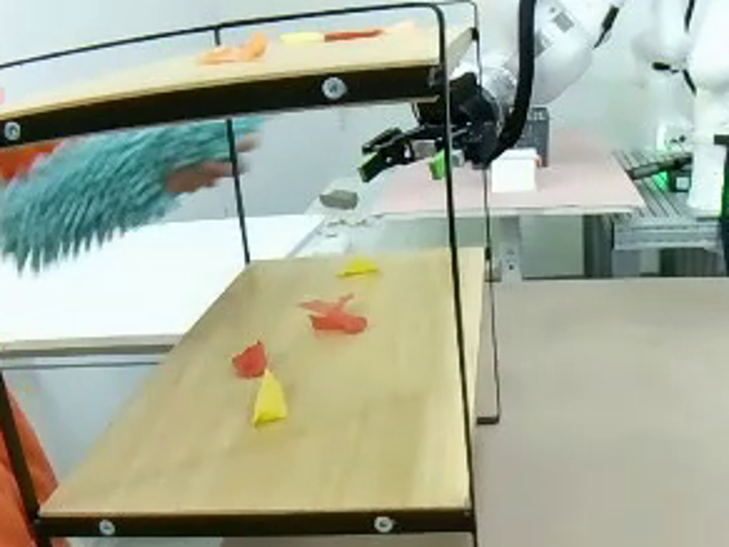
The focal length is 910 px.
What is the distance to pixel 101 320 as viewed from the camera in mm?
1192

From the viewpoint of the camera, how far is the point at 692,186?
6.804 feet

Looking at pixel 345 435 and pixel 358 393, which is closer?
pixel 345 435

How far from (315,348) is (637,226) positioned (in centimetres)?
162.5

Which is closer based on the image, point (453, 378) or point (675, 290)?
point (453, 378)

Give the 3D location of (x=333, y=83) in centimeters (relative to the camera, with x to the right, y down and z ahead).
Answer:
(-1.1, -6.7, 31.3)

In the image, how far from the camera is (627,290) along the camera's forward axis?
108.6 centimetres

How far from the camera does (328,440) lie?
43.0 centimetres

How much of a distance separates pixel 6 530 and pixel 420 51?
513 mm

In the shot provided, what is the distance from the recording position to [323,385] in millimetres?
498

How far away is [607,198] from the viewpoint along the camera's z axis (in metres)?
2.016

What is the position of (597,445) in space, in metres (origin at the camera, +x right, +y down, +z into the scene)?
(0.194, 0.141, 0.724)

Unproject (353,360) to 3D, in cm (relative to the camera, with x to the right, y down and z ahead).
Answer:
(-0.7, 5.1, 52.7)

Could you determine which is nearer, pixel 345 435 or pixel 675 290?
pixel 345 435

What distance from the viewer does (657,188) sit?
2.342 meters

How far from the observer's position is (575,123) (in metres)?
3.533

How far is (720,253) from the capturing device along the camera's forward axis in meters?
2.017

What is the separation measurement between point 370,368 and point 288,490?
0.137 metres

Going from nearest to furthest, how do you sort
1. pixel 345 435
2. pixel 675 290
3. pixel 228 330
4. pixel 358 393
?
pixel 345 435 → pixel 358 393 → pixel 228 330 → pixel 675 290

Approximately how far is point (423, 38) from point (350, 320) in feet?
0.923

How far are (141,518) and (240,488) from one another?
0.047 m

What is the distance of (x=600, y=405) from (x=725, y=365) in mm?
156

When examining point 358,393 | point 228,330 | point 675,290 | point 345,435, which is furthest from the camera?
point 675,290
